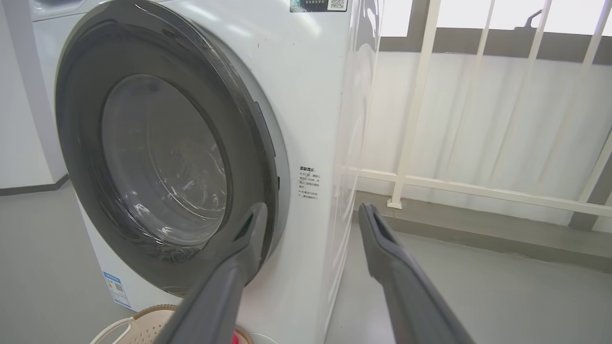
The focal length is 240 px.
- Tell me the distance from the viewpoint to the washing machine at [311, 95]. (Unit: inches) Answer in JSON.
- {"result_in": 11.3}
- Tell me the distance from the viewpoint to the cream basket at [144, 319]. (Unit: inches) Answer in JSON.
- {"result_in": 19.0}
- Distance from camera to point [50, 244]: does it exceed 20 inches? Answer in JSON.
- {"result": true}
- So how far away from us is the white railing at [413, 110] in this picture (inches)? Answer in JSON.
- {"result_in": 38.3}
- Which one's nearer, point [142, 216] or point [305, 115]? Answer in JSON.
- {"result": "point [305, 115]"}
